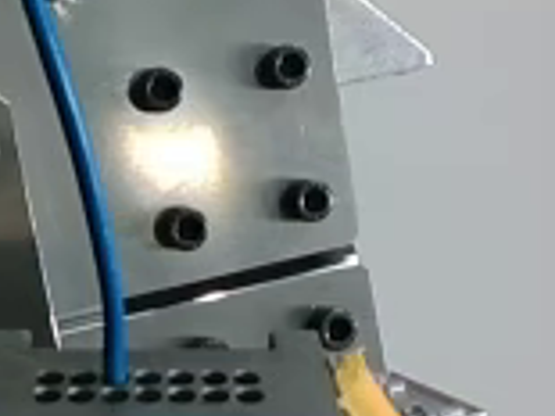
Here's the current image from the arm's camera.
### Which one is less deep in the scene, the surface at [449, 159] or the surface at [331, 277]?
Should be the surface at [331, 277].

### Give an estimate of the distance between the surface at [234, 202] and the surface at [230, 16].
roughly 4.0 centimetres

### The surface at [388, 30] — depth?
I'd say 26.6 centimetres.

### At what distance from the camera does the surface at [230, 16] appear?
It's roughly 23.6 centimetres from the lens.

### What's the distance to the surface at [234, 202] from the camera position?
Maybe 23.8 centimetres.

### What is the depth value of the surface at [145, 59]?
Depth: 22.9 centimetres.

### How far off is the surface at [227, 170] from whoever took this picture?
It's roughly 23.7 centimetres from the lens.

